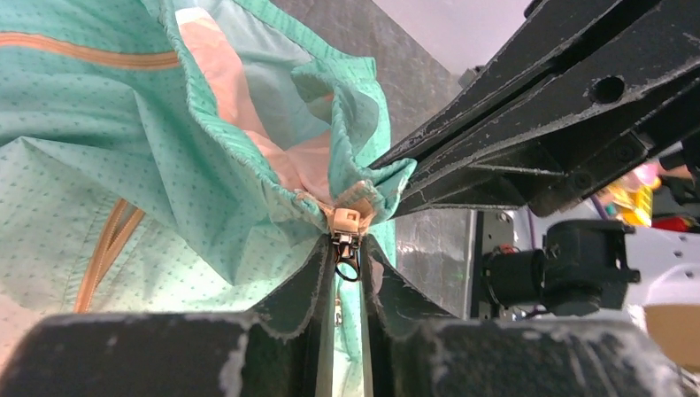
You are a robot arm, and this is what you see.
Estimate the distance from the camera to the spot at (123, 242).
about 23.1 cm
Between the spot at (677, 284) and the spot at (571, 223), which is further from where the shot was taken?
the spot at (571, 223)
What's the depth of the spot at (51, 126) in this frame?
about 19.5 cm
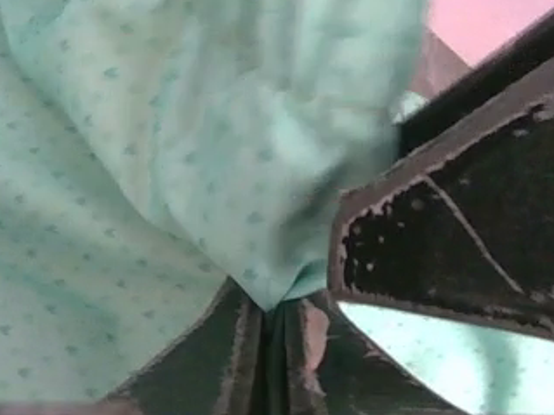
Estimate the distance from the camera to the spot at (346, 337).
about 10.1 cm
Between the spot at (94, 198) and the spot at (247, 143), which is further from where the shot was taken?
the spot at (94, 198)
What's the depth of the spot at (228, 144) in this frame?
about 12.9 cm
